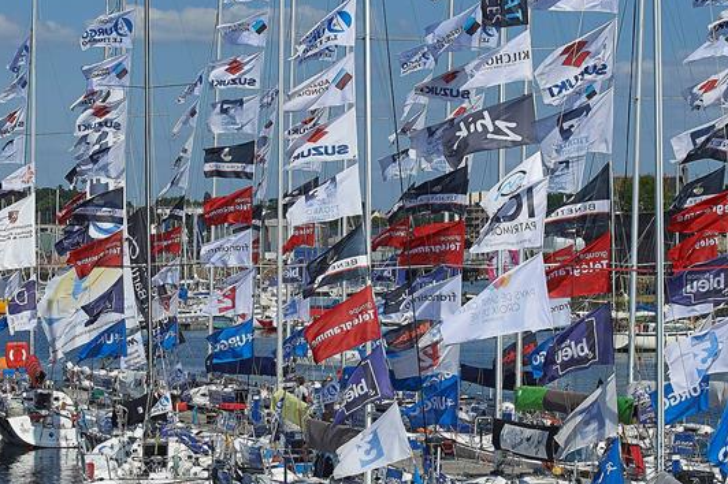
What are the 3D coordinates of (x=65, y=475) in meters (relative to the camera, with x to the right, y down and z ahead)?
(-10.99, 8.57, 58.34)

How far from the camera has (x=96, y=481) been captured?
47140mm

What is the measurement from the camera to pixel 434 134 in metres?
41.8

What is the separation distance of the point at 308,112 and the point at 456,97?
8314mm

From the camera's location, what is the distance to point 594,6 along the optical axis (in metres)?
41.9

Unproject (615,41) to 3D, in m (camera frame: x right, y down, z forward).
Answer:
(6.74, -5.38, 43.31)

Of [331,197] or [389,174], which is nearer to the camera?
[331,197]

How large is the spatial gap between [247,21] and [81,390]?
78.8ft

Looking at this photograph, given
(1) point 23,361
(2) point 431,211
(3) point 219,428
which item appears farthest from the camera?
(1) point 23,361

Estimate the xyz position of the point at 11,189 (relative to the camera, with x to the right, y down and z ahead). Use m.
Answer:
(-15.07, -2.26, 68.16)

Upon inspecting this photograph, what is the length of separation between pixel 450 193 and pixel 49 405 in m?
24.4

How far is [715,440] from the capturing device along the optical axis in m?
39.0

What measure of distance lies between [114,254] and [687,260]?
847 inches

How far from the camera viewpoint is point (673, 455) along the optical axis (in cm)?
4754

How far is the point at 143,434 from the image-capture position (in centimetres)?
4901

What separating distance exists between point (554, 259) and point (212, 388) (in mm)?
23757

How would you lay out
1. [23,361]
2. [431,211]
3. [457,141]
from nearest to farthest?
1. [457,141]
2. [431,211]
3. [23,361]

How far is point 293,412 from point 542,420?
8923mm

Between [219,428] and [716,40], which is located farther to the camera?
[219,428]

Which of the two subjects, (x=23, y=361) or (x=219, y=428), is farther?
(x=23, y=361)

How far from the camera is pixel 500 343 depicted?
47.2 m

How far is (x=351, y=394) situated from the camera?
39.3m

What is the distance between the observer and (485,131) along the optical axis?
40.2m
